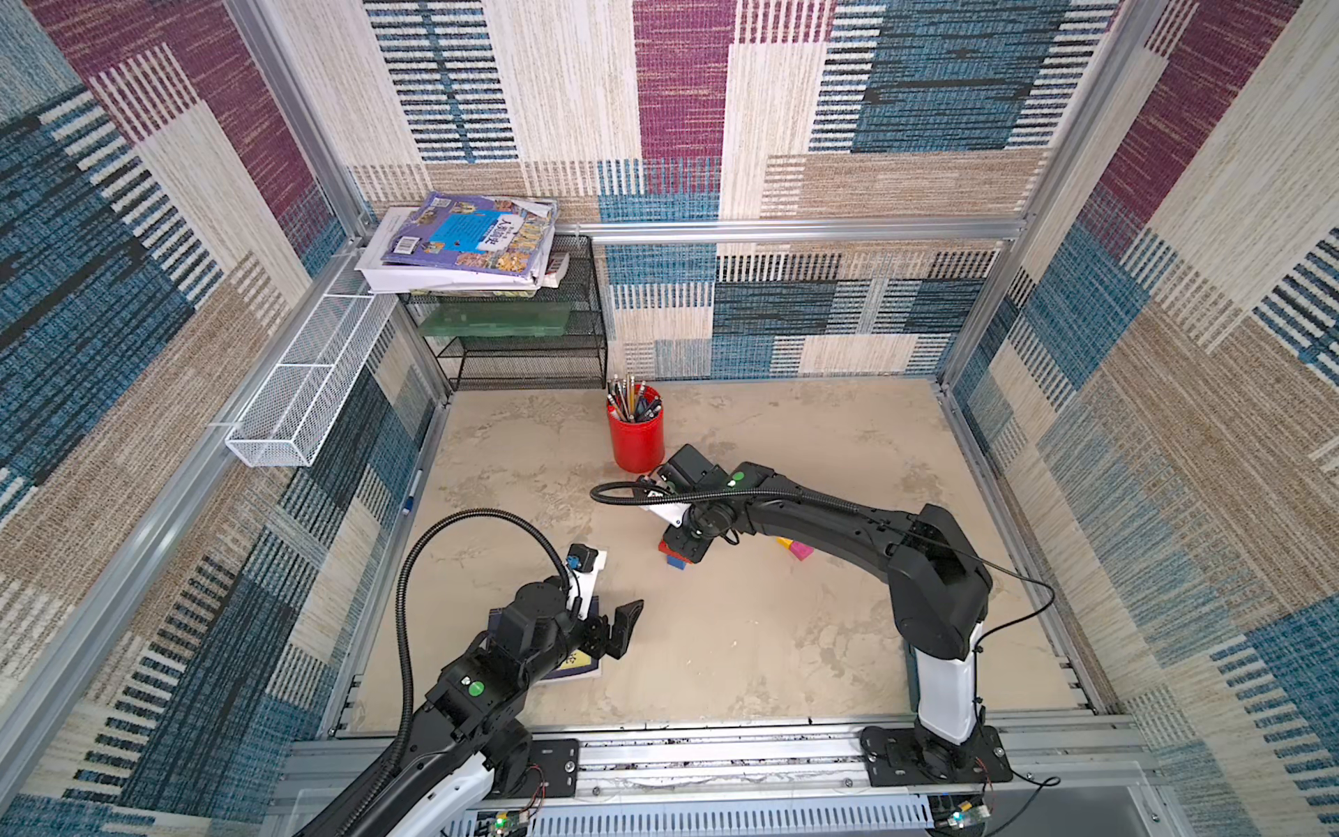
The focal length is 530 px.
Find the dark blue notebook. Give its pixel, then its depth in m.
(579, 661), 0.829 m
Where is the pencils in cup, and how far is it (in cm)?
(629, 400), 102.5 cm
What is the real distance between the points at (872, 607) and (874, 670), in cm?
10.4
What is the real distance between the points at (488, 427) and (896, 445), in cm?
88.0
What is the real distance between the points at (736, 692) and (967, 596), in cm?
42.6
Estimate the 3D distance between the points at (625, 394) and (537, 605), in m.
0.50
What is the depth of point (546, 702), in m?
0.81
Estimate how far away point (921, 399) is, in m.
1.22
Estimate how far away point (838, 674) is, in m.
0.83
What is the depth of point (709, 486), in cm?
70.2
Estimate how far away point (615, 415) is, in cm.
99.6
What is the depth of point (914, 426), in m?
1.16
